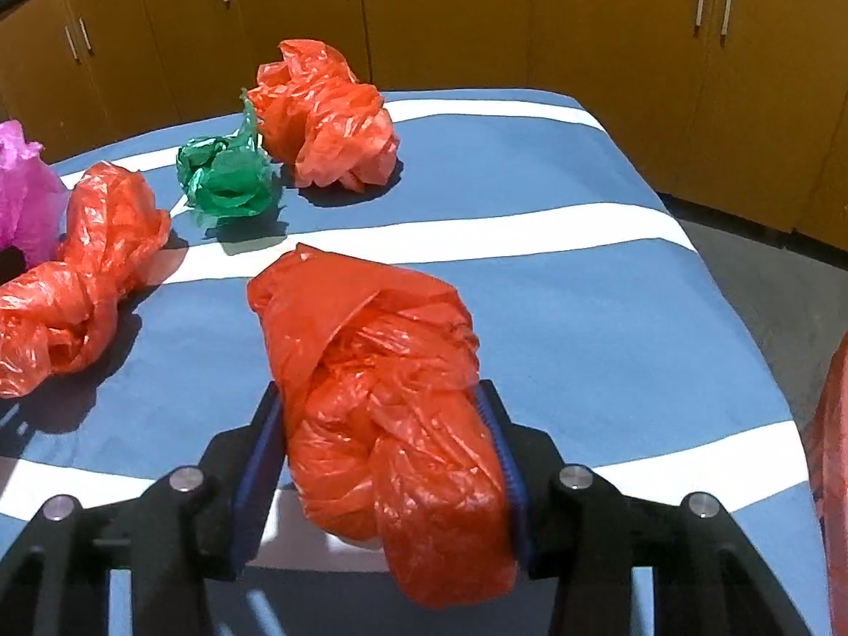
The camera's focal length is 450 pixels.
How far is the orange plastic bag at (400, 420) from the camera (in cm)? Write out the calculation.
Real size ≈ 4.4 cm
Edges: (287, 448), (473, 402)
Size in the image = √((473 - 287)² + (448 - 402)²) = 192 px
Depth = focal length × real size / size in the image = 450 × 4.4 / 192 = 10.3 cm
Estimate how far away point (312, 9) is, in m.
0.94
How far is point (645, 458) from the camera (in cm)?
12.6
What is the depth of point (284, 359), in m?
0.11
